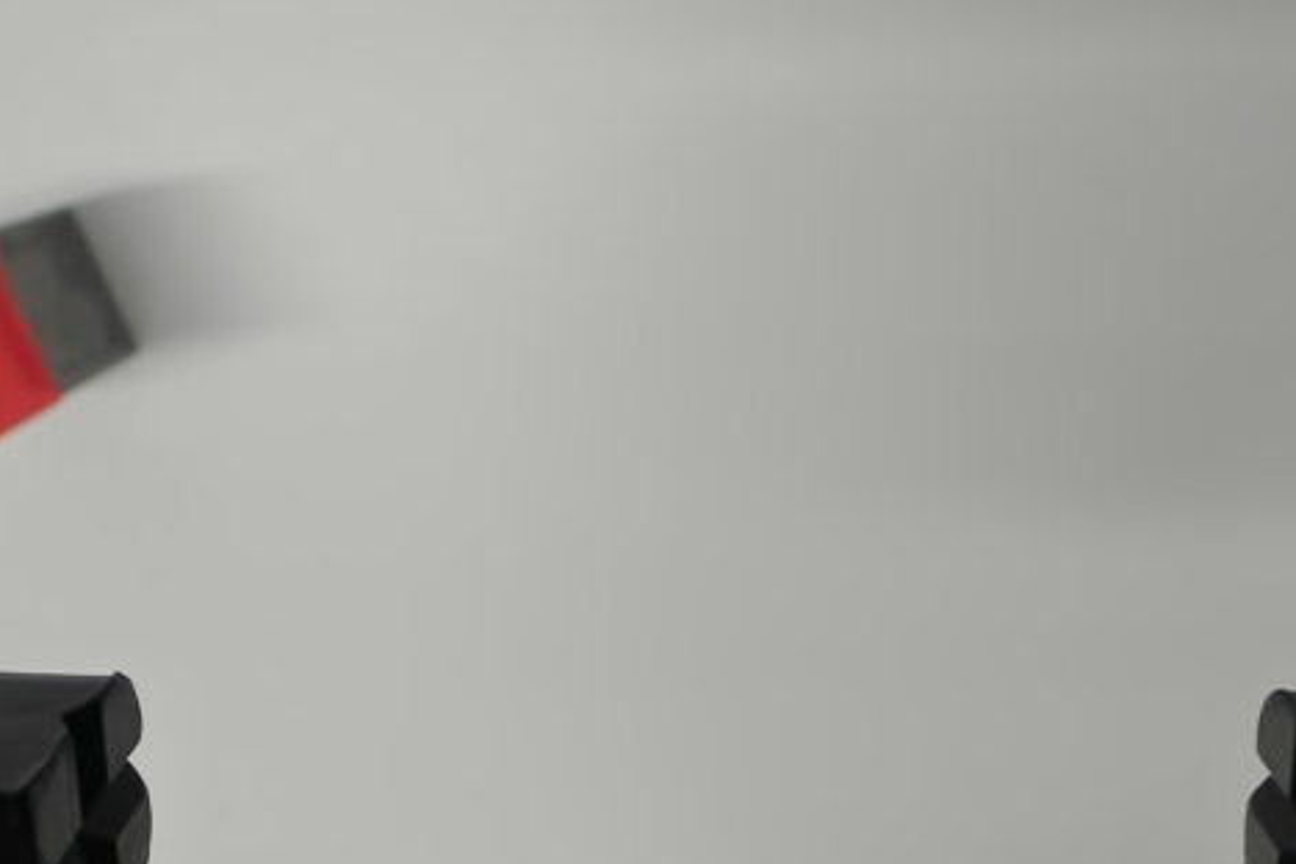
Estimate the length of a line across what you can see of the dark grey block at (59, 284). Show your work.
Actual span ~ 5.0 cm
Endpoints: (28, 222), (101, 368)
Apparent span = sqrt((101 - 28)**2 + (368 - 222)**2) = 163 px
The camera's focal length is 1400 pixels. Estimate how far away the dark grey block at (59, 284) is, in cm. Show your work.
Distance from the camera = focal length * actual span / apparent span = 1400 * 5.0 / 163 = 42.9 cm
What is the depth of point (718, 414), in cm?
47.8
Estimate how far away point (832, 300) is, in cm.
46.8
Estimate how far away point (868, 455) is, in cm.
48.0
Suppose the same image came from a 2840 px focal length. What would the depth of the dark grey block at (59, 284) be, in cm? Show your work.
Distance from the camera = focal length * actual span / apparent span = 2840 * 5.0 / 163 = 87.1 cm
